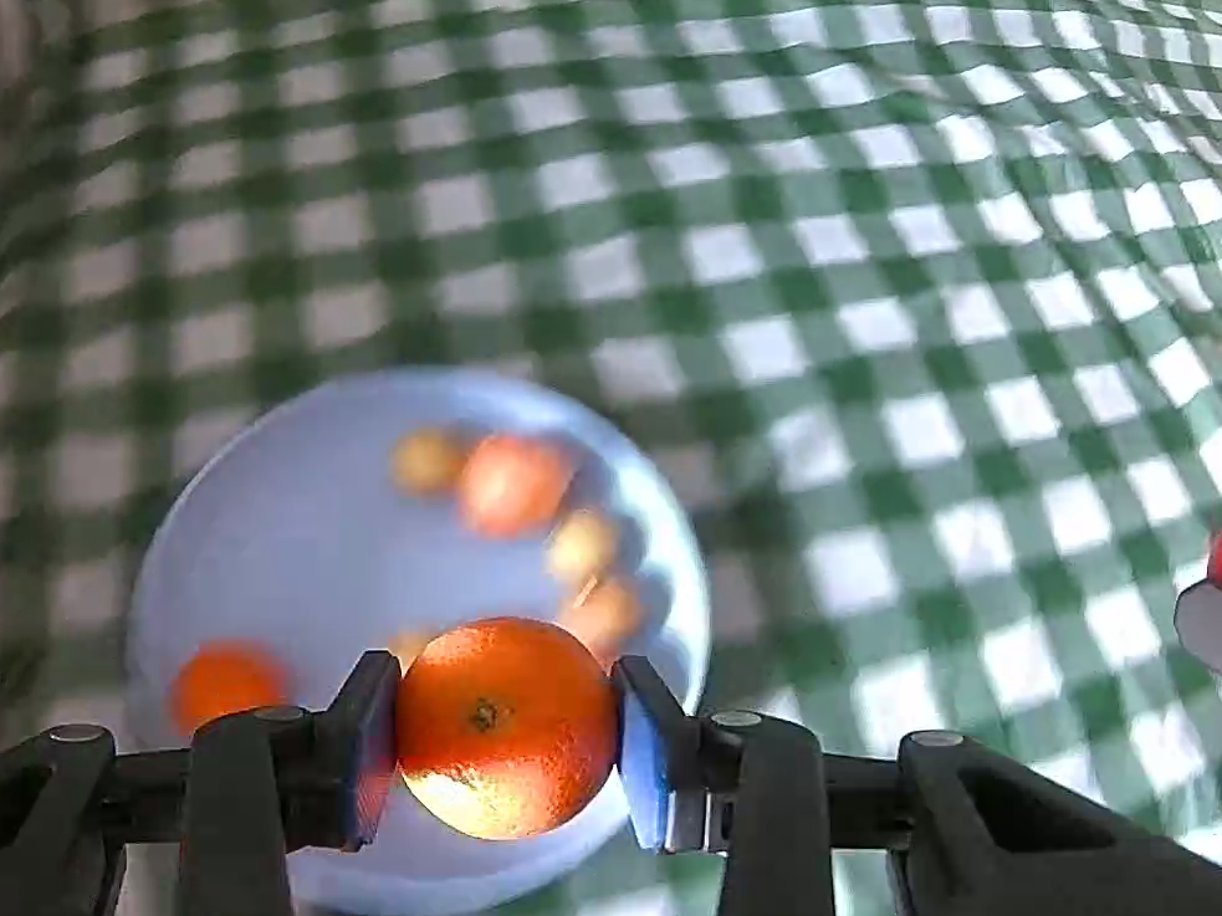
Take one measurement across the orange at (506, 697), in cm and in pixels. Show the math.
Actual size ≈ 3.4 cm
Edge pixels: (506, 618), (506, 838)
Size in pixels = 838 − 618 = 220 px
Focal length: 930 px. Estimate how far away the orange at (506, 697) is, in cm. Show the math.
Depth = focal length × actual size ÷ size in pixels = 930 × 3.4 ÷ 220 = 14.4 cm
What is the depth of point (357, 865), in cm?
26.6
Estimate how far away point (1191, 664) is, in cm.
31.1
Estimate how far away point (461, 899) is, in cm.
25.9
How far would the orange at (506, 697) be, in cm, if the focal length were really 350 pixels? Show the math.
Depth = focal length × actual size ÷ size in pixels = 350 × 3.4 ÷ 220 = 5.4 cm
